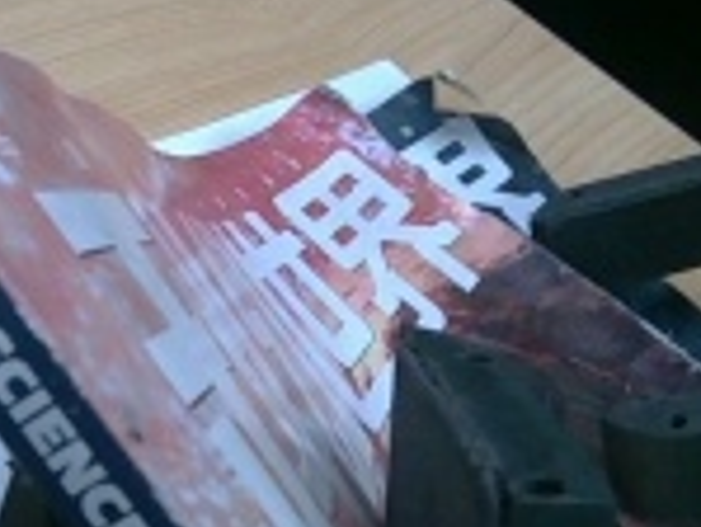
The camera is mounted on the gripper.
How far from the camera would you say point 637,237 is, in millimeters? It's about 229 millimeters away.
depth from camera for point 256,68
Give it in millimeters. Maybe 299 millimeters.
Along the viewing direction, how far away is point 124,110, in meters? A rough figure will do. It's 0.26 meters away.
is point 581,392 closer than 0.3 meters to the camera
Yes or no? Yes
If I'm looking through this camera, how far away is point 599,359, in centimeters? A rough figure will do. Close to 21 centimeters.
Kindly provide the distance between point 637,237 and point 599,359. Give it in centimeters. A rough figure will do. ~3 centimeters
